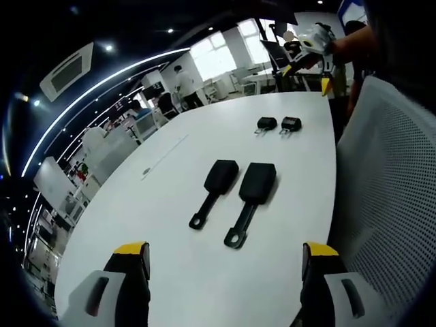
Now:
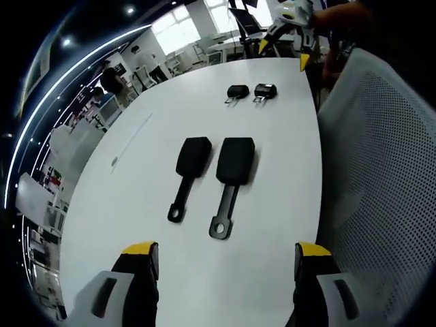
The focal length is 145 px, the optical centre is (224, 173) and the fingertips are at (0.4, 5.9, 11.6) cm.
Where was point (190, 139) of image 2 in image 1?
[220, 161]
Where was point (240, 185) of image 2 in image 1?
[258, 204]
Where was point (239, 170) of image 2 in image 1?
[259, 191]
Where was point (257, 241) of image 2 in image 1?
[267, 253]
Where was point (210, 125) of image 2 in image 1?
[239, 150]
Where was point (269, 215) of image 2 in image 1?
[281, 231]
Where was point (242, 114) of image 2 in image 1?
[269, 144]
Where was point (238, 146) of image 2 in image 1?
[261, 170]
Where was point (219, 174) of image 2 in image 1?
[241, 193]
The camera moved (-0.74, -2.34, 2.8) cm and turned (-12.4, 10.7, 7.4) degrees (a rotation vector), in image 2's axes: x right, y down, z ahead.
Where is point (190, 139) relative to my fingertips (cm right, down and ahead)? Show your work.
Match in image 1: (220, 161)
Lens distortion: small
Without the rotation = (220, 161) rotated by (12.4, -10.7, -7.4) degrees = (188, 130)
Parallax in y = 130 - 139 = -9 px, too small to triangulate
Depth by eye ≈ 26.0 cm
Right of the camera ≈ -6.4 cm
Down from the camera ≈ -6.3 cm
From the fingertips = (right, down, depth) - fingertips = (-6.4, -6.3, 26.0) - (0.4, 5.9, 11.6) = (-6.8, -12.2, 14.4) cm
Would the fingertips close on that exact spot? no
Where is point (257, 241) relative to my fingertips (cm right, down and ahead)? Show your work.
Match in image 1: (267, 253)
Lens distortion: too large to triangulate
Depth by eye ≈ 16.7 cm
Right of the camera ≈ 4.3 cm
Down from the camera ≈ 8.7 cm
From the fingertips = (right, down, depth) - fingertips = (4.3, 8.7, 16.7) - (0.4, 5.9, 11.6) = (3.9, 2.8, 5.1) cm
Would the fingertips close on that exact spot? no
